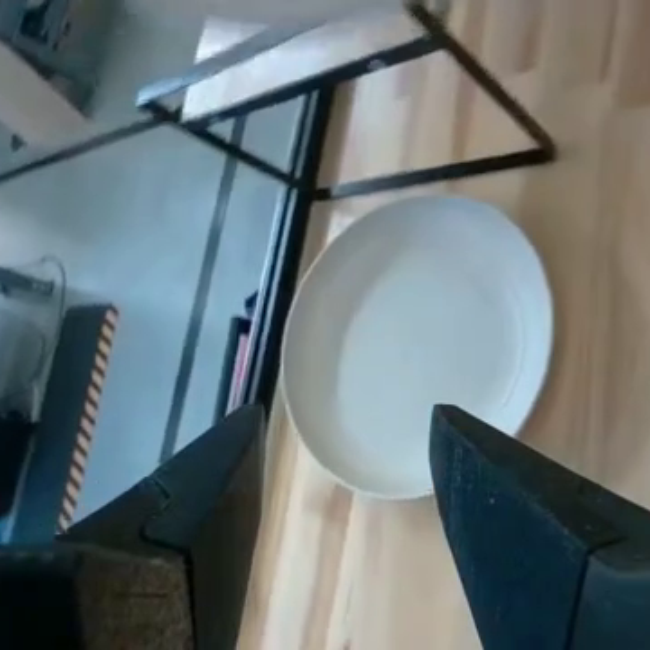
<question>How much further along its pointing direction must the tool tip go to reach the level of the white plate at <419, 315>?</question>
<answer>285 millimeters</answer>
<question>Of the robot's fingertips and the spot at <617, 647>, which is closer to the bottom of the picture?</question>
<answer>the spot at <617, 647></answer>
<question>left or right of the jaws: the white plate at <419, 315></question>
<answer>right</answer>
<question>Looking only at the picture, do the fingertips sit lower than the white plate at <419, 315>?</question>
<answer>yes</answer>
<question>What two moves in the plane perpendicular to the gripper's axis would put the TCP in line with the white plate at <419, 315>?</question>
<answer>right: 70 millimeters and down: 72 millimeters</answer>
